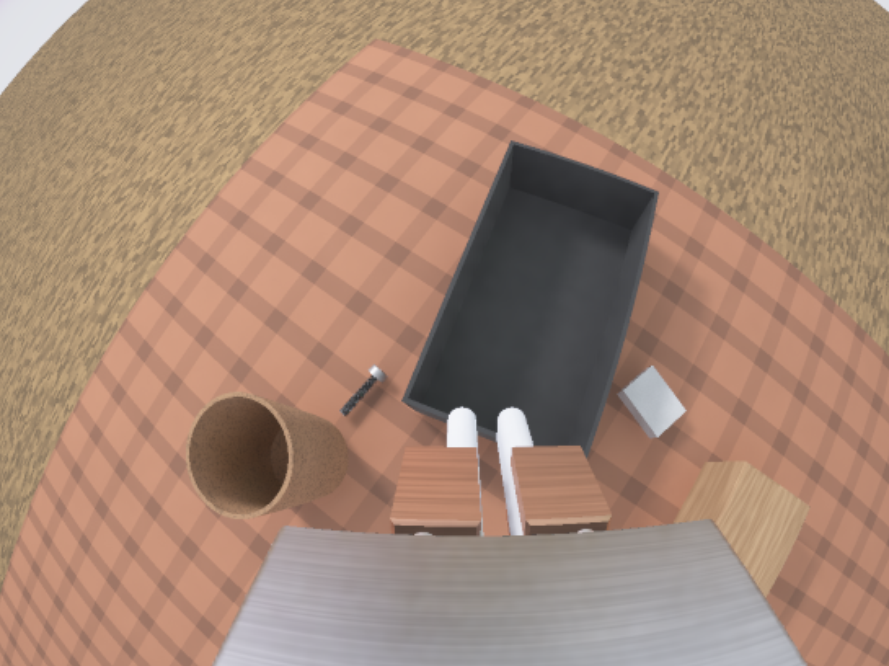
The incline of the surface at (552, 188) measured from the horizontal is 90 deg.
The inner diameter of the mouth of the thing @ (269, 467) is 0.050 metres.
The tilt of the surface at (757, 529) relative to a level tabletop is 0 deg.
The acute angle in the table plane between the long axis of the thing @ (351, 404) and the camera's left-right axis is 49 deg.
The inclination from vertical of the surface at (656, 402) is 90 deg.
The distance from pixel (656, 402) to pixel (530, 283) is 0.103 metres.
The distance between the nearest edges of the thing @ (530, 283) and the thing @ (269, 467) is 0.044 metres.
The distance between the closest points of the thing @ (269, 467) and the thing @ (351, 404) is 0.009 metres.
